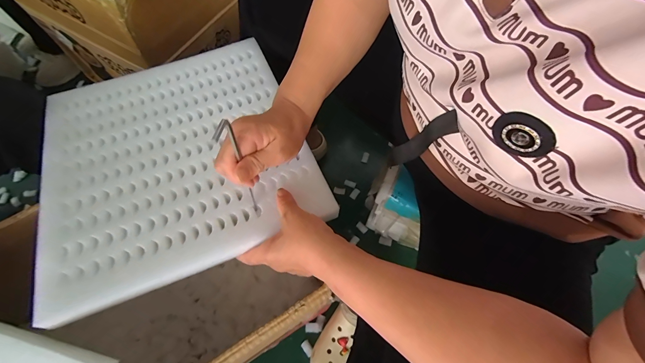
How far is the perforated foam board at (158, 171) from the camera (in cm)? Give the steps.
Opposite edges: (32, 327), (339, 206)
True size ≈ 44.9 cm
Size in the image = √((339 - 32)² + (327 - 206)²) = 330 px
Focal length ≈ 290 px
Depth = focal length · true size / size in the image = 290 · 44.9 / 330 = 39.5 cm
